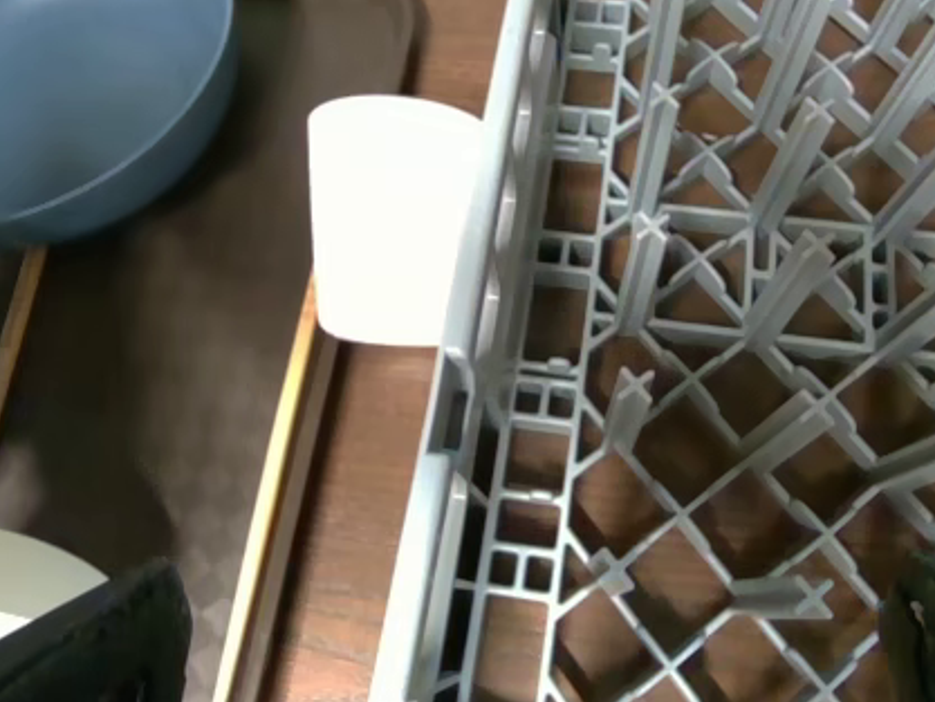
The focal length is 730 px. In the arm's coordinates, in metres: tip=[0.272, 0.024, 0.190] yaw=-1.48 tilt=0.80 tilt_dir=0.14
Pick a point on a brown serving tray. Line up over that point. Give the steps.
Brown serving tray: at (142, 445)
Spot straight below the gripper: (548, 632)
Offset right in the picture ≈ -0.173 m
Offset up in the picture ≈ 0.073 m
Picture right, in the arm's axes = (cos(yaw), sin(yaw)) = (cos(-1.48), sin(-1.48)) = (0.091, -0.996)
Picture up, in the arm's axes = (-sin(yaw), cos(yaw)) = (0.996, 0.091)
Move = offset right × picture right + offset up × picture up = -0.173 × (0.091, -0.996) + 0.073 × (0.996, 0.091) = (0.057, 0.179) m
Target = tip + move = (0.272, 0.024) + (0.057, 0.179) = (0.329, 0.203) m
Distance to move = √(0.057² + 0.179²) = 0.188 m
Lined up before moving (within 0.02 m)? 0.188 ≥ 0.02, so no
